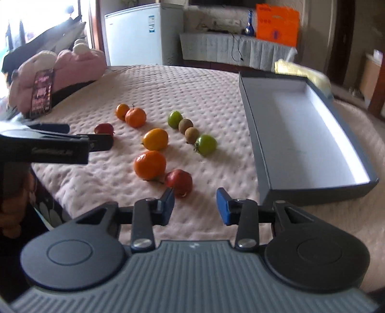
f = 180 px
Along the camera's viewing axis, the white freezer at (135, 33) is 64.3 inches out.
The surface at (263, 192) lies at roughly 7.1 inches from the camera.
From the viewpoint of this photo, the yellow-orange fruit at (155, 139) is 9.9 inches away.
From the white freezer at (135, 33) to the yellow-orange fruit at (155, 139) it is 77.7 inches.
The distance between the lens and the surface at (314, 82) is 14.8 inches.
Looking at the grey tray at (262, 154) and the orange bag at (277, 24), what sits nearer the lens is the grey tray.
